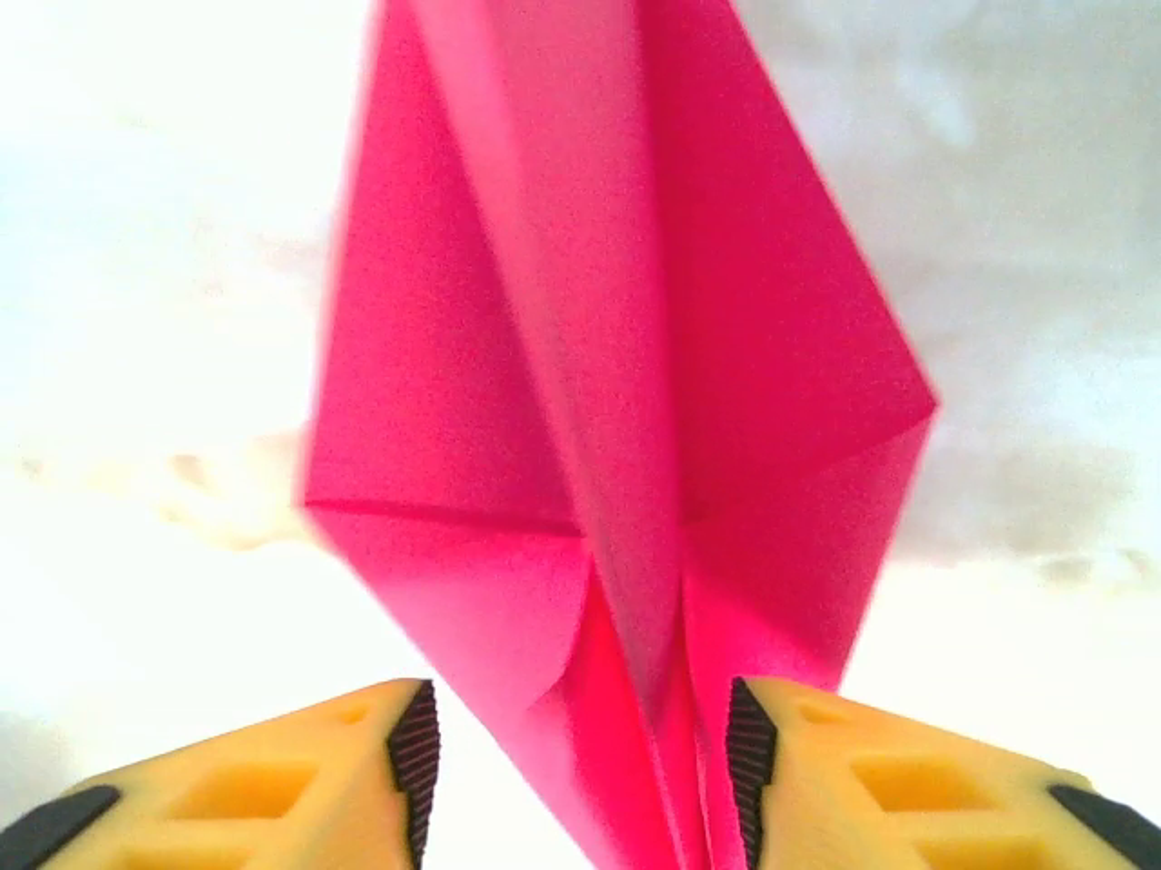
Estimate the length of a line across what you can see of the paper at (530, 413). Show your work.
Actual size ~ 10.9 cm
Opposite edges: (323, 382), (909, 471)
Size in pixels = sqrt((909 - 323)**2 + (471 - 382)**2) = 593 px
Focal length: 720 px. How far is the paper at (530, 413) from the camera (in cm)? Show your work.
Depth = focal length * actual size / size in pixels = 720 * 10.9 / 593 = 13.2 cm
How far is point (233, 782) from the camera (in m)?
0.071
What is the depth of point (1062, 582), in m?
0.127
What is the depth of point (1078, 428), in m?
0.124
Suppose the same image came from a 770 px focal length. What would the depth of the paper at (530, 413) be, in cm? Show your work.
Depth = focal length * actual size / size in pixels = 770 * 10.9 / 593 = 14.2 cm
